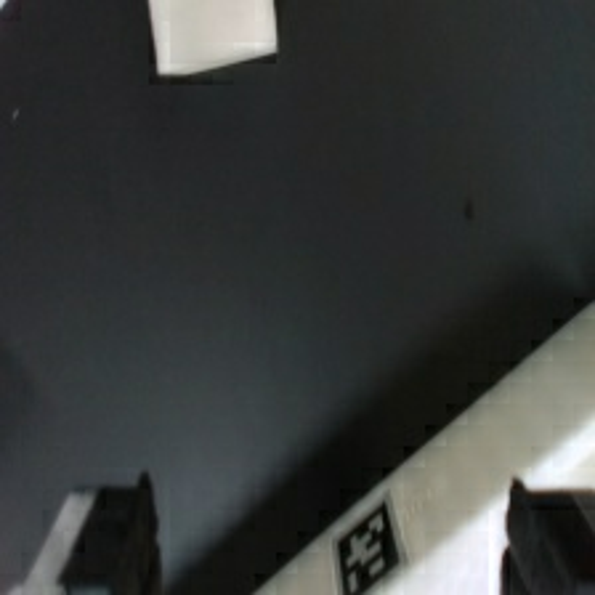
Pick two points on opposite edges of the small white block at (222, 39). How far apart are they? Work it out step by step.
Actual size ~ 3.2 cm
Edges: (152, 39), (277, 39)
Size in pixels = 277 - 152 = 125 px
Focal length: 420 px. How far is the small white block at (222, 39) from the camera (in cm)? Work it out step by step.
Depth = focal length * actual size / size in pixels = 420 * 3.2 / 125 = 10.8 cm
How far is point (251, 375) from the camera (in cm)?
15.3
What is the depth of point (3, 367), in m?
0.15
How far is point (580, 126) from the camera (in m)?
0.14
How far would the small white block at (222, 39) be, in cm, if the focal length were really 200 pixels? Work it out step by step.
Depth = focal length * actual size / size in pixels = 200 * 3.2 / 125 = 5.1 cm
